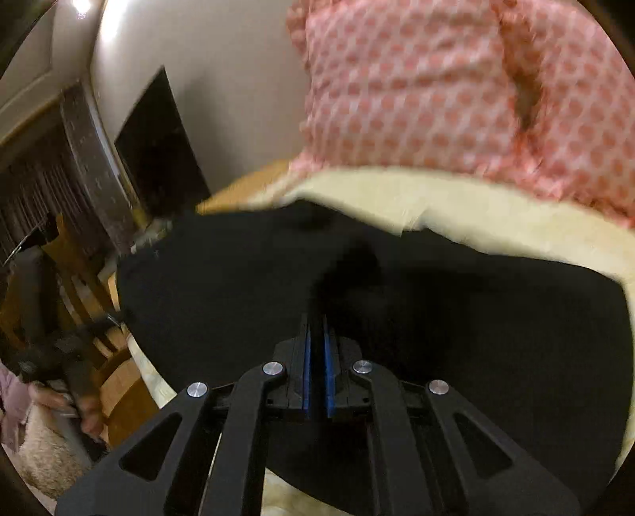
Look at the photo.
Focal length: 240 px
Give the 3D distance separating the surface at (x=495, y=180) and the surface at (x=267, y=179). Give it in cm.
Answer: 44.9
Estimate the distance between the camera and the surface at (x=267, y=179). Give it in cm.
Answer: 51.5
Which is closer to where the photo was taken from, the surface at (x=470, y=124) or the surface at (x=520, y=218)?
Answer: surface at (x=520, y=218)
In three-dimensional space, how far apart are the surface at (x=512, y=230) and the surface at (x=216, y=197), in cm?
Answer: 57.7
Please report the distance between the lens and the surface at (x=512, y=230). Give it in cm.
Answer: 20.4
